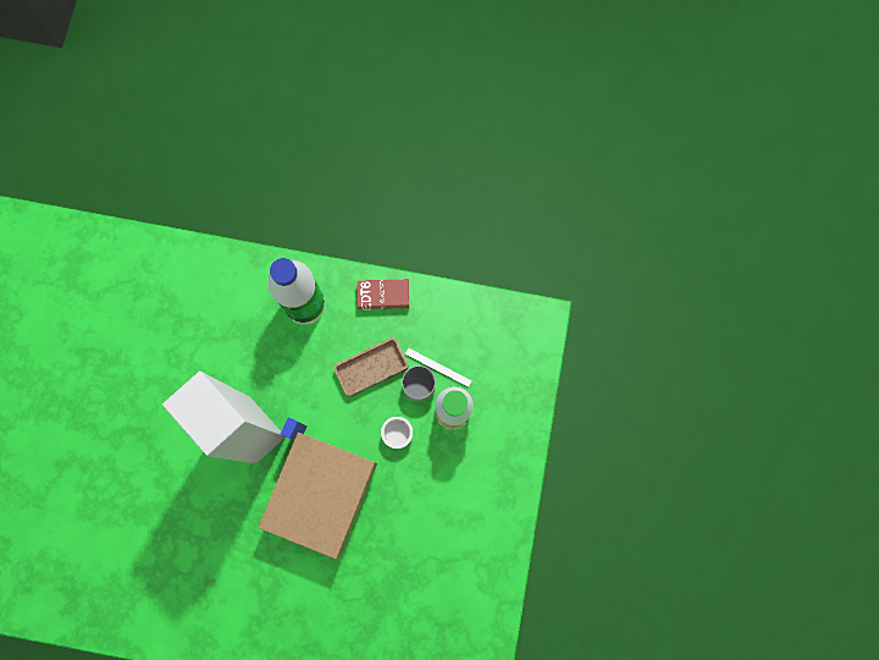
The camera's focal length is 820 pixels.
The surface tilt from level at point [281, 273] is 0°.
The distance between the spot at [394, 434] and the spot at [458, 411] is 14.1 cm.
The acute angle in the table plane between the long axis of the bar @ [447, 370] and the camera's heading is 66°.
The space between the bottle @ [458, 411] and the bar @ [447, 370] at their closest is 1.6 cm.
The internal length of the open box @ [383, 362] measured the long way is 8.5 cm.
